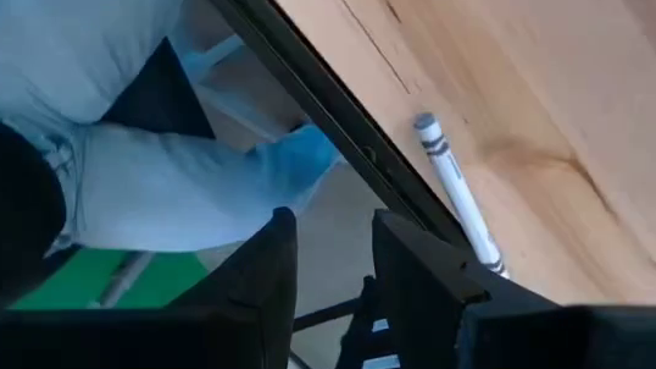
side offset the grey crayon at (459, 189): Right 2.0 in.
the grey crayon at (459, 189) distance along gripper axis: 1.8 in.
